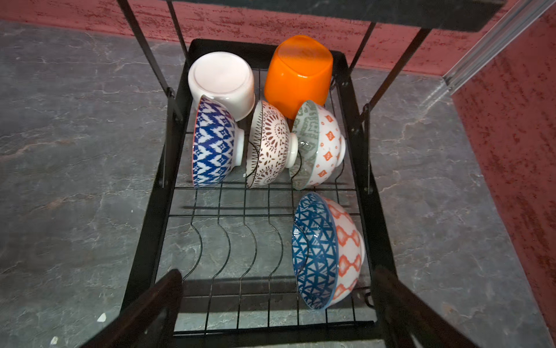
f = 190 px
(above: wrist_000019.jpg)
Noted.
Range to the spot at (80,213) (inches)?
11.0
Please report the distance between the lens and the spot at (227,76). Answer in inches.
11.9
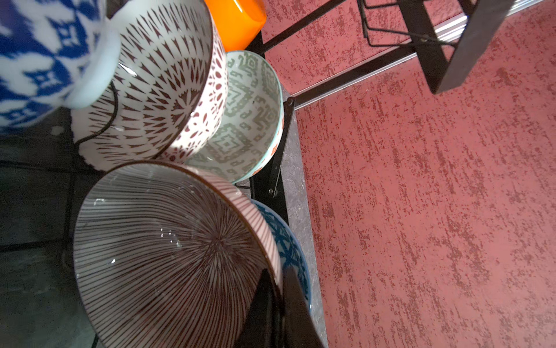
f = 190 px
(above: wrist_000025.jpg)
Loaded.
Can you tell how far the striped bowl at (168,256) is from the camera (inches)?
5.1
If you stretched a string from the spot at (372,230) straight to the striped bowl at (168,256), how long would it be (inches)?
18.4
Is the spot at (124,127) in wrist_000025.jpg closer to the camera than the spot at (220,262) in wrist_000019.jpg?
Yes.
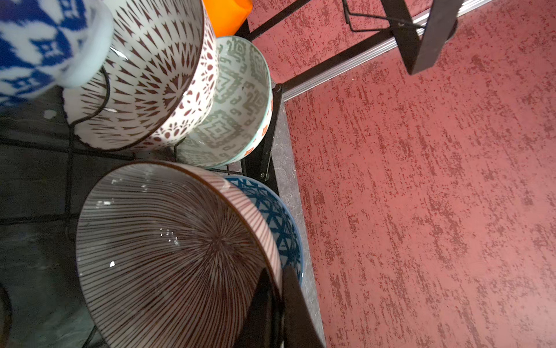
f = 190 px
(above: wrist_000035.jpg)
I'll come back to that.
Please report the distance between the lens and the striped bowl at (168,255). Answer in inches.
5.1
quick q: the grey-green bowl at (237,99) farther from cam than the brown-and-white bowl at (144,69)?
Yes.
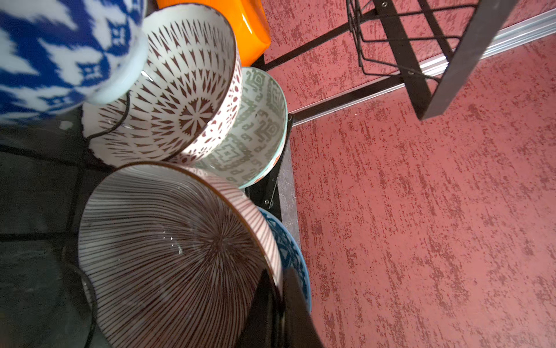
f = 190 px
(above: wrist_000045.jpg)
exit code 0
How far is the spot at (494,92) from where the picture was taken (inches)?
17.7
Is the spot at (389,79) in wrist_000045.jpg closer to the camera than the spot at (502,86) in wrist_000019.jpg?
Yes.
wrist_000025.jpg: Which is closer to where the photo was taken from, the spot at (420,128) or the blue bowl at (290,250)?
blue bowl at (290,250)
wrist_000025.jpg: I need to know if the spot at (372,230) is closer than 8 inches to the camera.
No.
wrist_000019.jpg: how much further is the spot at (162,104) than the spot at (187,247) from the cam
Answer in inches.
3.7
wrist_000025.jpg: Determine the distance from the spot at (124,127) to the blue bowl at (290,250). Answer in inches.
5.8
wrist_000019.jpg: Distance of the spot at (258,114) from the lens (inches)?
11.8
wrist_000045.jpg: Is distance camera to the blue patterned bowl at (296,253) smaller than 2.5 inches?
No.
